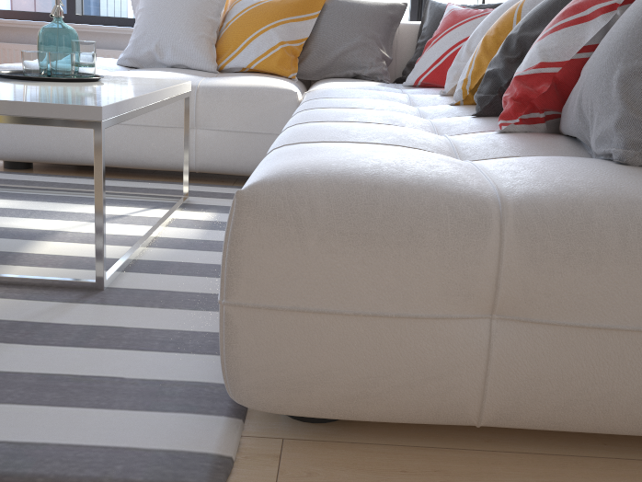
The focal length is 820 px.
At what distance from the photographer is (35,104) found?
1.85m

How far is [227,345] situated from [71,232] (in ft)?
4.52

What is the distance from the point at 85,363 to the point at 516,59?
144 cm

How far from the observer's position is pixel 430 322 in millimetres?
1217

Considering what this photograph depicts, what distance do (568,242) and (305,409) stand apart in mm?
478

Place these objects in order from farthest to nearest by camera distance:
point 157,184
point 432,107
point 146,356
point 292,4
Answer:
1. point 292,4
2. point 157,184
3. point 432,107
4. point 146,356

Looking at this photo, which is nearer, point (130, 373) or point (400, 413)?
point (400, 413)

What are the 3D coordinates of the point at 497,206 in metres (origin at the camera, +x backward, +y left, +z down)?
(-1.22, -0.26, -0.05)

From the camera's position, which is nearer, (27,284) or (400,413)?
(400,413)

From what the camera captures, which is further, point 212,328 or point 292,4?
point 292,4

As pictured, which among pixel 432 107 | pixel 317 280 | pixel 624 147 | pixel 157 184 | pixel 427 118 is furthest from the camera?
pixel 157 184

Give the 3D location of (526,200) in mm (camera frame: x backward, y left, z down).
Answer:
(-1231, -312, -62)

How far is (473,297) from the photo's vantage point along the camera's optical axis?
47.7 inches

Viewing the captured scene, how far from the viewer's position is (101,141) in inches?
73.5

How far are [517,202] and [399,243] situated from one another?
0.19 metres

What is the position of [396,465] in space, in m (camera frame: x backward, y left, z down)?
(-1.25, -0.12, 0.35)

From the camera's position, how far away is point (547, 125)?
1.94m

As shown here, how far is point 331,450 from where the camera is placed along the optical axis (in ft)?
4.21

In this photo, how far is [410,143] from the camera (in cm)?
171

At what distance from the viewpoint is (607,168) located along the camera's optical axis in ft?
4.54

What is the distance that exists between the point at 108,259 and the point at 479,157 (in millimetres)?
1063

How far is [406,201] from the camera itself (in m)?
1.21

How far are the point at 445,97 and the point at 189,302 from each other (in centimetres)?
148
